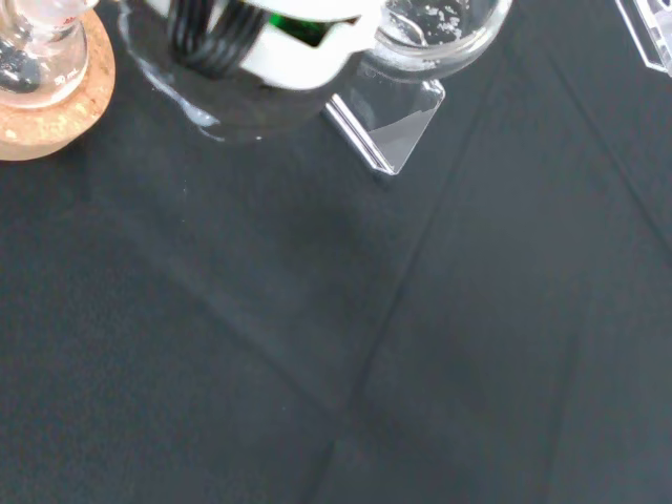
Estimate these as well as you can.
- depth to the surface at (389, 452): 39.8 cm
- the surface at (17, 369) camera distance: 26.7 cm
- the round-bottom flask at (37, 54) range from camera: 23.9 cm
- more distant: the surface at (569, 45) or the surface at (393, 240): the surface at (569, 45)
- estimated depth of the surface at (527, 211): 53.6 cm
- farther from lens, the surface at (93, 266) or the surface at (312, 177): the surface at (312, 177)
